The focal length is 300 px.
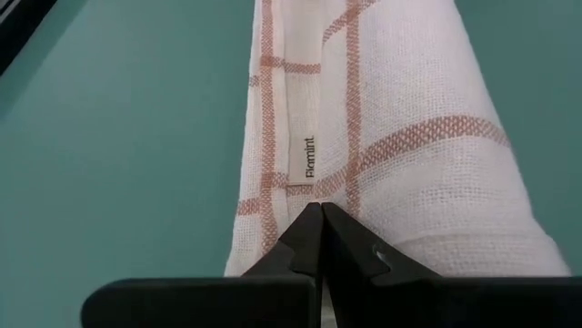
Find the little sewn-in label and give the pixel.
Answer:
[309,157]

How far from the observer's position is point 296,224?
0.086m

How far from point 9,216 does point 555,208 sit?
262mm

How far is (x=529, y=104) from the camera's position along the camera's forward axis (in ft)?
0.443

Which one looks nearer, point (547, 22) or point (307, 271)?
point (307, 271)

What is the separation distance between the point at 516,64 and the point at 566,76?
0.069ft

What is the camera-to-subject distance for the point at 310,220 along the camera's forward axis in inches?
3.51

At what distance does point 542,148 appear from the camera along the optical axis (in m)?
0.127

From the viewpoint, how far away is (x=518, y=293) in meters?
0.035

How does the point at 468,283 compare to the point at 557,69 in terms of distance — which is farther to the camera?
the point at 557,69

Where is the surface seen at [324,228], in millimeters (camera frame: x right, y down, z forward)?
(9, 18, 88)

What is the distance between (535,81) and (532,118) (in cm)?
2.0

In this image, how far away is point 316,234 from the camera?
0.079 metres

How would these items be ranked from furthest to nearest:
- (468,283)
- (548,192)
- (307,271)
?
(548,192), (307,271), (468,283)

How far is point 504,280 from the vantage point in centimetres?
3.6

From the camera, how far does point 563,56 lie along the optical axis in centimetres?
14.0

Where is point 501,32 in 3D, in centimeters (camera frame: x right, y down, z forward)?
(10.6, -6.8, 14.8)
